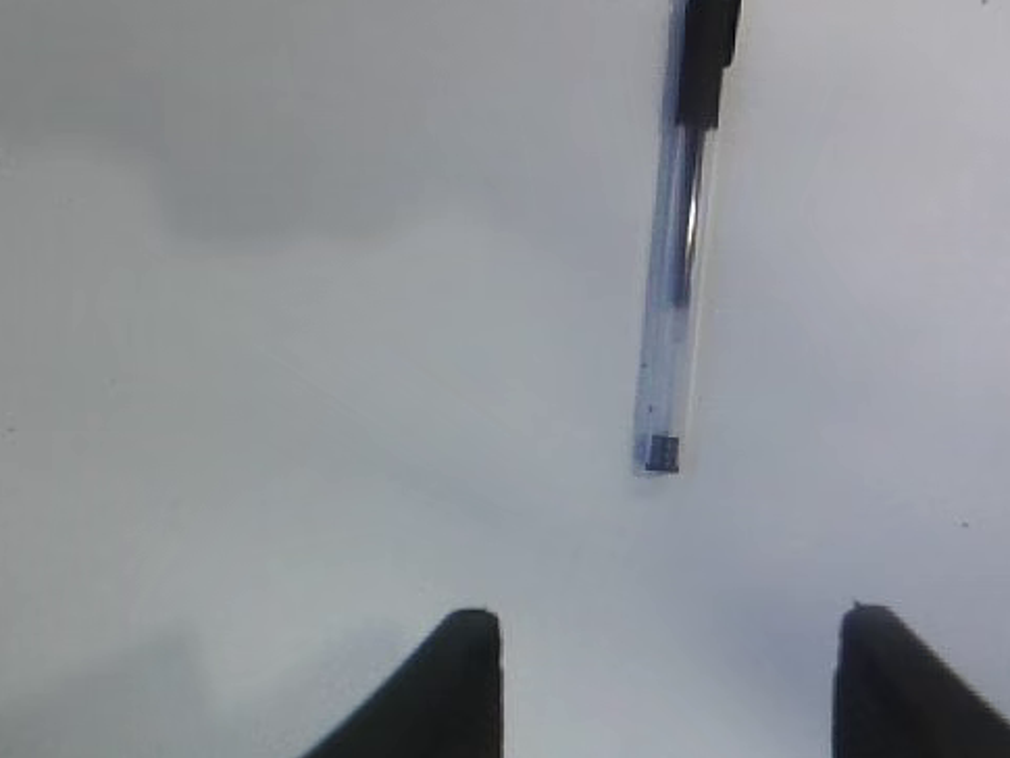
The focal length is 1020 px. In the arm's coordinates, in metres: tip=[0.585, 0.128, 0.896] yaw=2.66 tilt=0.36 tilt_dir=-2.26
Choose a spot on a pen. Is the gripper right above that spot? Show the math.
Pen: at (684, 219)
Going straight down, the gripper lands at: (623, 537)
Error right in the image ~ 0.013 m
Error up in the image ~ 0.076 m
Image right, in the arm's axes = (cos(yaw), sin(yaw)) = (cos(2.66), sin(2.66)) = (-0.886, 0.463)
Image up, in the arm's axes = (-sin(yaw), cos(yaw)) = (-0.463, -0.886)
Move = error right * image right + error up * image up = 0.013 * (-0.886, 0.463) + 0.076 * (-0.463, -0.886) = (-0.047, -0.061) m
New position = tip + move = (0.585, 0.128) + (-0.047, -0.061) = (0.538, 0.067) m
Distance to move = sqrt((-0.047)**2 + (-0.061)**2) = 0.077 m
Lined up (within 0.02 m)? 0.077 >= 0.02, so no
